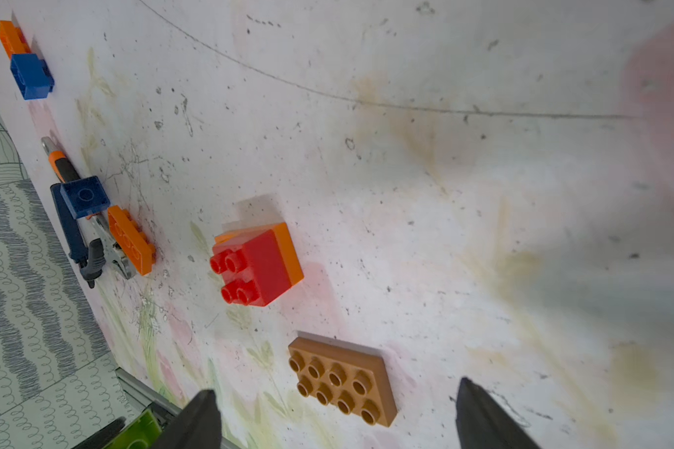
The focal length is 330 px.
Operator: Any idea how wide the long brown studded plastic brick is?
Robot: 3.0 centimeters.
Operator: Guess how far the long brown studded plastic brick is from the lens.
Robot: 17.2 centimeters.
